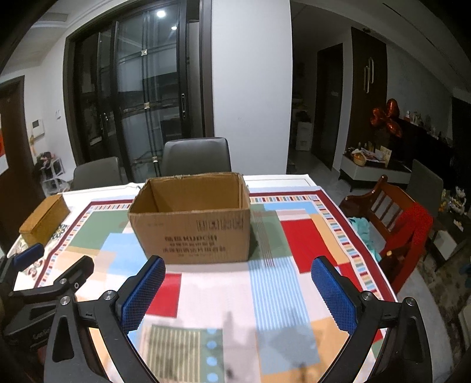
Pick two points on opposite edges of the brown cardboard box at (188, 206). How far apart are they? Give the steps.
True size ≈ 19.9 cm
Opposite edges: (188, 175), (190, 263)
Apparent size = √((190 - 188)² + (263 - 175)²) = 88 px
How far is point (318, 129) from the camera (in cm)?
290.1
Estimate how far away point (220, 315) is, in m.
0.28
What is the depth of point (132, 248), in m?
0.41
